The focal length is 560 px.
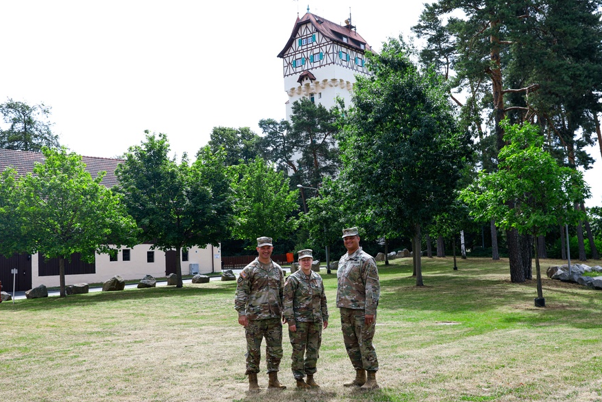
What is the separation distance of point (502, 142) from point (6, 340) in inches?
804

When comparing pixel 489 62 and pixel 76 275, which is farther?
pixel 76 275

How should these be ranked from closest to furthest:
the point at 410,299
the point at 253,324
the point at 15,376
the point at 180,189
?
1. the point at 253,324
2. the point at 15,376
3. the point at 410,299
4. the point at 180,189

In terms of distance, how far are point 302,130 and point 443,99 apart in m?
35.3

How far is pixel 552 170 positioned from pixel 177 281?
21.2 m

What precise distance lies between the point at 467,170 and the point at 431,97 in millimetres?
3775

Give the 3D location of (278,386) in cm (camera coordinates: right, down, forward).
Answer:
(-30, 251, 756)

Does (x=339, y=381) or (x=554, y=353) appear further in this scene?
(x=554, y=353)

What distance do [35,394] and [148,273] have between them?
35482mm

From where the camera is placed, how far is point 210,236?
30838mm

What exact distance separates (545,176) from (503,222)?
1.99 meters

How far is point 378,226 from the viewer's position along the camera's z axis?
91.4 feet

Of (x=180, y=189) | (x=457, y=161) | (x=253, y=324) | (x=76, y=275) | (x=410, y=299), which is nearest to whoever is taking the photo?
(x=253, y=324)

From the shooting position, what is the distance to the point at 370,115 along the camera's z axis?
81.2 ft

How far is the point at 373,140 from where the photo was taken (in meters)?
24.6

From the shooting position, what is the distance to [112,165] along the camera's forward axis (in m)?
42.2

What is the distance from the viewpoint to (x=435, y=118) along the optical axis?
24179 millimetres

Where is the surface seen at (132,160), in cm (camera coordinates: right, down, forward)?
(-900, -215, 2988)

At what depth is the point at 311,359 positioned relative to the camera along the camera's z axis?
7536 millimetres

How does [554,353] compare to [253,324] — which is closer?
[253,324]

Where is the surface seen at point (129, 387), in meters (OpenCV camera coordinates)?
(-2.42, 2.63, 7.89)

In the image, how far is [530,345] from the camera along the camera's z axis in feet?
33.9

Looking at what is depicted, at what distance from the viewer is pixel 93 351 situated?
36.6 feet
